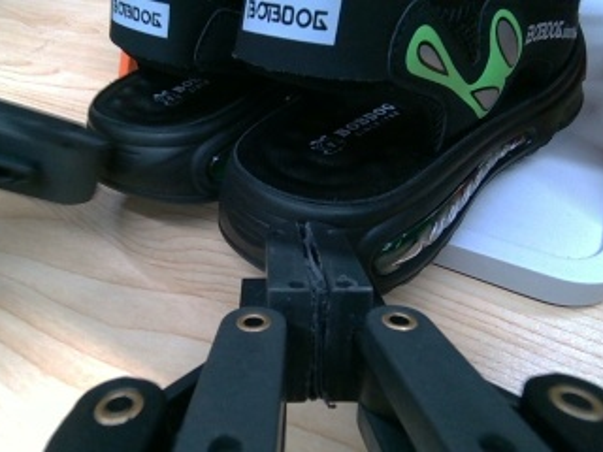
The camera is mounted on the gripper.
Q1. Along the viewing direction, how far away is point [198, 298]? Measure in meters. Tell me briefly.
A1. Maybe 0.147 metres.

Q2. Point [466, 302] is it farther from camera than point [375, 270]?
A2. Yes.

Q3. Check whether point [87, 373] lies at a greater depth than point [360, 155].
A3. Yes.

